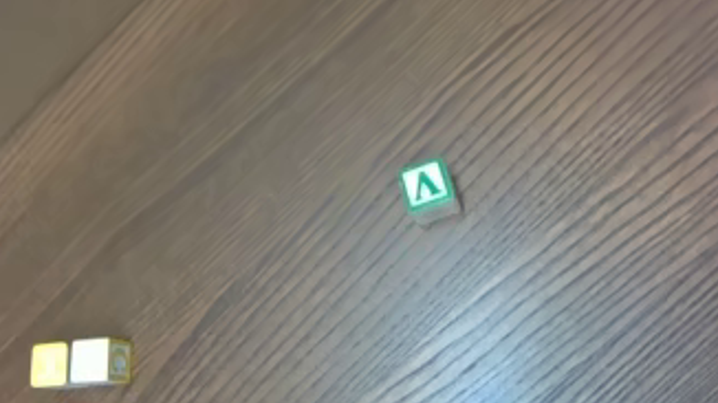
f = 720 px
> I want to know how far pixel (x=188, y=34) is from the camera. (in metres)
Somewhere near 0.585 m.
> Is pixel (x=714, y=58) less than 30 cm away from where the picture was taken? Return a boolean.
False
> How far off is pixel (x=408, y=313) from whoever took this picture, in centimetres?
Somewhere near 46.4 cm.
